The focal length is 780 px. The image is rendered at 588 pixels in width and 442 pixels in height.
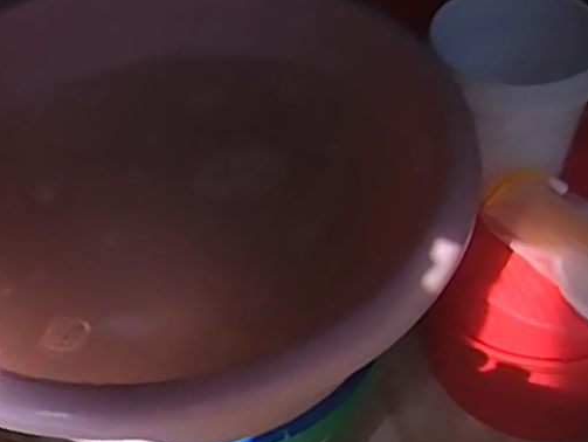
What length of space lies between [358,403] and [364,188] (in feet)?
1.020

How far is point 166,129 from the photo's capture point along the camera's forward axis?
558mm

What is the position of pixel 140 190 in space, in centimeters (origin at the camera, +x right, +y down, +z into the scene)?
(-10.4, -2.1, 52.9)

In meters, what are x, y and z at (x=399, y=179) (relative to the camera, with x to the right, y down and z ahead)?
(0.062, -0.024, 0.455)

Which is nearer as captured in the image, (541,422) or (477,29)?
(477,29)

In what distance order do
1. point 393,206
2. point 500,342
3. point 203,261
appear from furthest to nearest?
point 500,342 → point 203,261 → point 393,206

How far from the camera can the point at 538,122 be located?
0.532 metres

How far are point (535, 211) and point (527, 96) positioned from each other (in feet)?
0.303

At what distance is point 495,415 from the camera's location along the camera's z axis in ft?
2.316

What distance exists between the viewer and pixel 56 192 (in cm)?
52.3

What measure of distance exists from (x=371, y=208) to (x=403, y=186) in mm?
25

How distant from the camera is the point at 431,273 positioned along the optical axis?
38.3 centimetres

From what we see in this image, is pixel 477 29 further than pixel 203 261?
Yes

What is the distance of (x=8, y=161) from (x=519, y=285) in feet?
1.224

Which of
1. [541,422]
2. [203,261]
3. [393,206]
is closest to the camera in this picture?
[393,206]

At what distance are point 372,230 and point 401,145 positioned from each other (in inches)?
2.25

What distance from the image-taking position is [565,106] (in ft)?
1.721

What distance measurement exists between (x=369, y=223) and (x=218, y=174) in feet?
0.386

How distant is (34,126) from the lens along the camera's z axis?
0.541m

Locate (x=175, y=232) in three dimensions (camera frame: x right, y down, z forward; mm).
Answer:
(-78, 7, 515)

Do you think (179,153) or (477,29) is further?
(477,29)

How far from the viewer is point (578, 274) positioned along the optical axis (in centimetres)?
54.3

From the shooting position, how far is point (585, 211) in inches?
22.50
